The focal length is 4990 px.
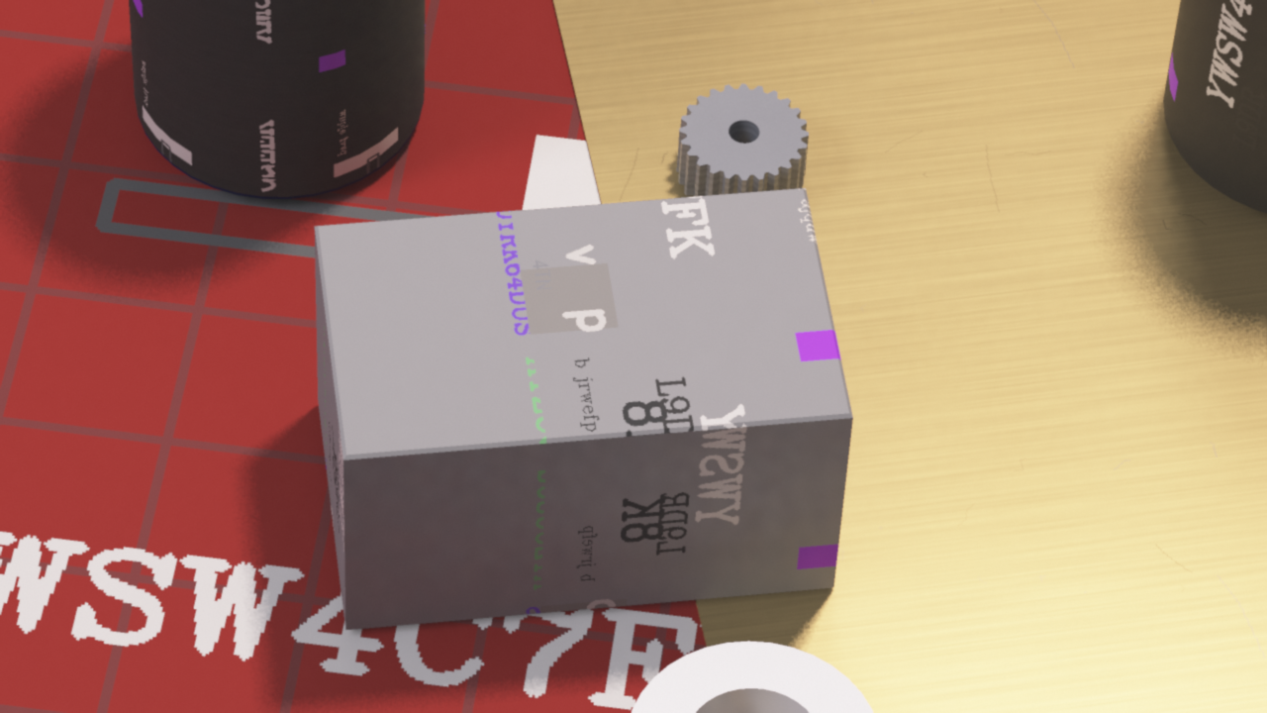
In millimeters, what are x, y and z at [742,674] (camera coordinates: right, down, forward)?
(25, 73, 1148)

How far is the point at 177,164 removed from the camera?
1.259 metres

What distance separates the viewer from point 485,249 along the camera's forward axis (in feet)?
3.819

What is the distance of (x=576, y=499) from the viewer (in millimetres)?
1147

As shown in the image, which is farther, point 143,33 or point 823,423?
point 143,33

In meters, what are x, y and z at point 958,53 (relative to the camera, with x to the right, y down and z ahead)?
(0.085, -0.079, 1.299)

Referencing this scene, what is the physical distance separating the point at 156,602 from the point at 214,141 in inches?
5.06

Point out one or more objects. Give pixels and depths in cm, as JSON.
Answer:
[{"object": "box", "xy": [579, 407], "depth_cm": 113.5}]

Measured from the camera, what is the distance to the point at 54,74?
1284 mm

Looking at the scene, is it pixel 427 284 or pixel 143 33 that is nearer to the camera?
pixel 427 284

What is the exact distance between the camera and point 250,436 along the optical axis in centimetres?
121.2

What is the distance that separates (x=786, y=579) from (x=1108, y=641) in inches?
3.05

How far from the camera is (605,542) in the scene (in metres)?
1.161

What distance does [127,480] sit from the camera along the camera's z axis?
120.2cm

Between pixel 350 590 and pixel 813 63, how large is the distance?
21.7 centimetres

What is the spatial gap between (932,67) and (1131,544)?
0.159 metres

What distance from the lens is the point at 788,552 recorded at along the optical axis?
117.3cm
